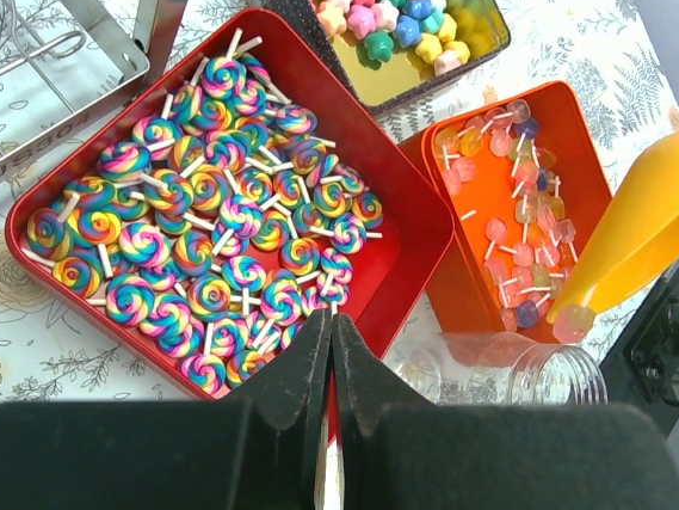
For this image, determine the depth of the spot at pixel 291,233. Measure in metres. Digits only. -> 0.304
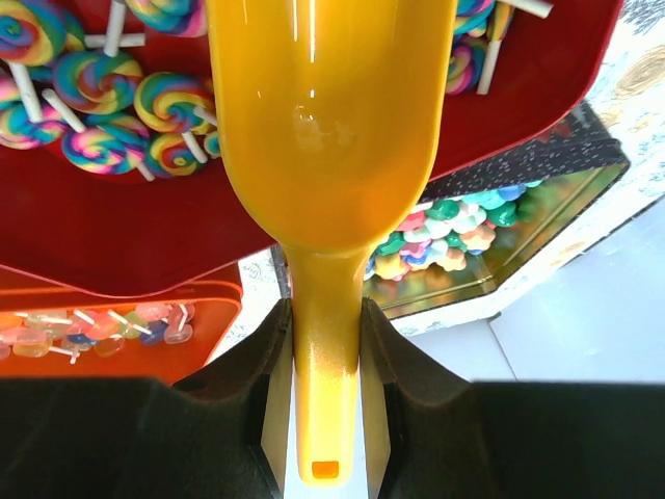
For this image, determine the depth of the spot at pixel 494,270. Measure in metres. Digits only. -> 0.326
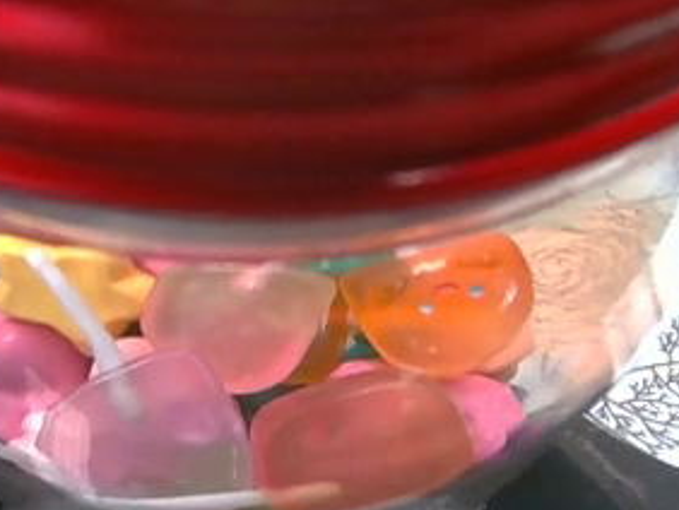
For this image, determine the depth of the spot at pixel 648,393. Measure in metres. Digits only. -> 0.160
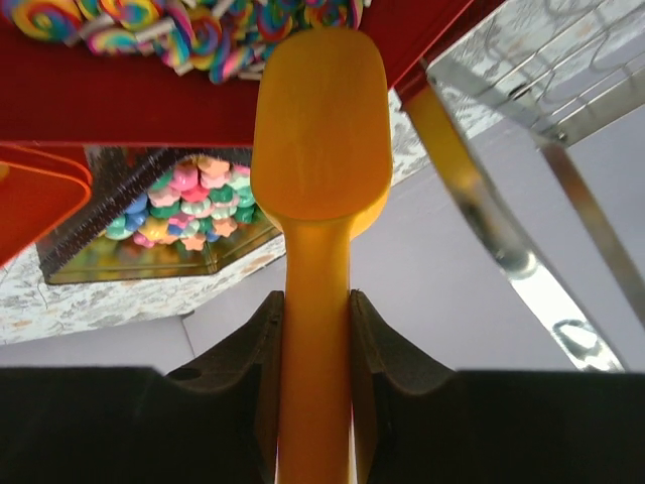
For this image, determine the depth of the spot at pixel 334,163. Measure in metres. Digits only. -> 0.136
